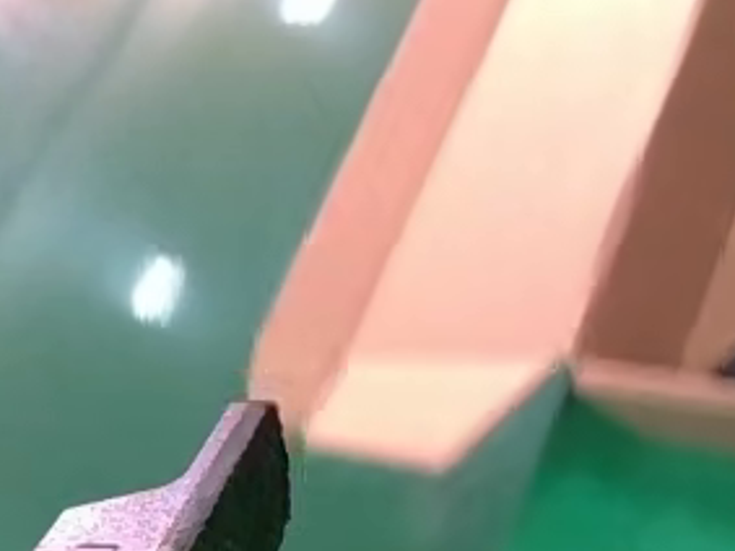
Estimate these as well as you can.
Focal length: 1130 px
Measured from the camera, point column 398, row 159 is 49 centimetres away.
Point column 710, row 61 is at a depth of 37 centimetres.
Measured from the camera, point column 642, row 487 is 35 centimetres away.
